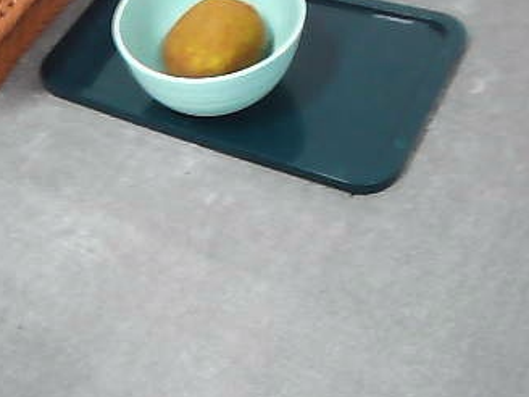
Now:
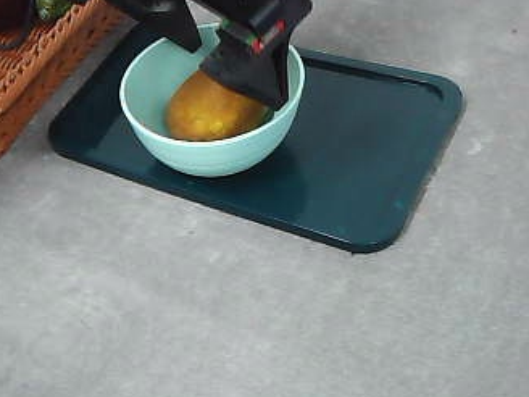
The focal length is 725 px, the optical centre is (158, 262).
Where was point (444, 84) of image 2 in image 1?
[447, 21]
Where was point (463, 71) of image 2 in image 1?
[467, 8]
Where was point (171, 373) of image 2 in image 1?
[168, 314]
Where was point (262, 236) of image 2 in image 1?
[259, 177]
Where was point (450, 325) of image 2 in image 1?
[449, 265]
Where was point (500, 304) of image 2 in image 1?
[500, 244]
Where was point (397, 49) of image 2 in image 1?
out of view
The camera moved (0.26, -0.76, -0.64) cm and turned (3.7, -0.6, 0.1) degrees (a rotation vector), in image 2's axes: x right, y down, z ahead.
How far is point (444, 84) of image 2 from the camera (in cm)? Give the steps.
Same point in image 1: (447, 21)
Lens distortion: small
Without the rotation = (447, 21) rotated by (-3.7, 0.6, -0.1) degrees = (450, 71)
Shift in y = 71 - 84 = -13 px
Pixels from centre = 71 - 262 = -191 px
Depth = (focal length * move down - pixels from centre * move ahead) / shift = (725 * (-0.76) - (-191) * (-0.64)) / (-13) = (-551 - 122.24) / (-13) = -673.24 / (-13) = 51.8 cm
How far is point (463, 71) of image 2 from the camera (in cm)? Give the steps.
Same point in image 1: (467, 8)
Lens distortion: small
Without the rotation = (467, 8) rotated by (-3.7, 0.6, -0.1) degrees = (469, 58)
Shift in y = 58 - 71 = -13 px
Pixels from centre = 58 - 262 = -204 px
Depth = (focal length * move down - pixels from centre * move ahead) / shift = (725 * (-0.76) - (-204) * (-0.64)) / (-13) = (-551 - 130.56) / (-13) = -681.56 / (-13) = 52.4 cm
